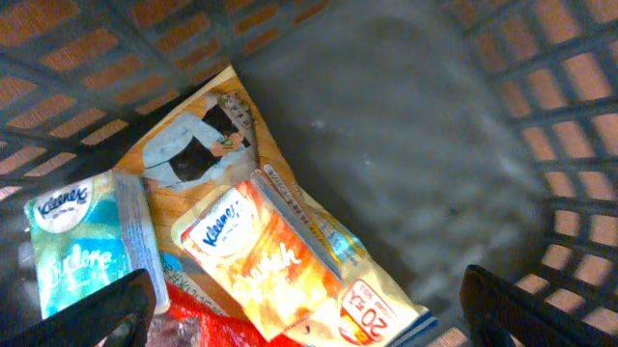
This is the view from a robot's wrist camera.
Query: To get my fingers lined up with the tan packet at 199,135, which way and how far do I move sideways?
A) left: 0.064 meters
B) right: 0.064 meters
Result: A
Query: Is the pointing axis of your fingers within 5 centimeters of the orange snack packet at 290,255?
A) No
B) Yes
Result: B
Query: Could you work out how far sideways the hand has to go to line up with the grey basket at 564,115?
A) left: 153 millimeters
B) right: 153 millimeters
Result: B
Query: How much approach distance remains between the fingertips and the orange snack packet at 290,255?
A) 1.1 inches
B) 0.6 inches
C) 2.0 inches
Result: C
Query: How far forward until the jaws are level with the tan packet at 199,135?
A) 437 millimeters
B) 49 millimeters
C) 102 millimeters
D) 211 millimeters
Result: C
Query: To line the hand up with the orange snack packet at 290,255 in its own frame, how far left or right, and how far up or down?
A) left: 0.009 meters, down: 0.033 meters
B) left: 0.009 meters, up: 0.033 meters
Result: A
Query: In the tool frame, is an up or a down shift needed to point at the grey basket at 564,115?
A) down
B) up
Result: B
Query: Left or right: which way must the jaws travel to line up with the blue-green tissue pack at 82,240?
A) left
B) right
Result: A
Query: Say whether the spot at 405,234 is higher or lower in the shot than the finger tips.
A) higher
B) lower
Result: A
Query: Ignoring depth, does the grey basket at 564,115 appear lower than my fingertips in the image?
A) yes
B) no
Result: B
